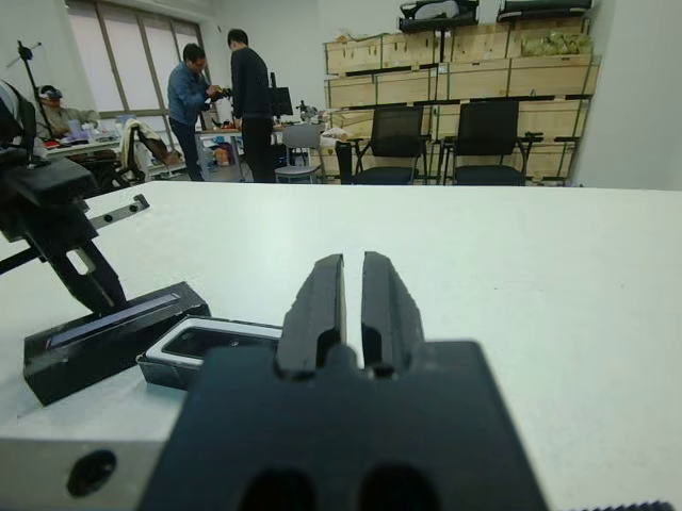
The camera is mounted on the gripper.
[INFO] camera distance point 515,216 minus point 522,418: 29.5 cm
[INFO] camera distance point 137,252 minus point 206,308: 14.7 cm
[INFO] camera distance point 334,177 minus point 203,312: 248.7 cm
[INFO] point 130,329 depth: 24.3 cm
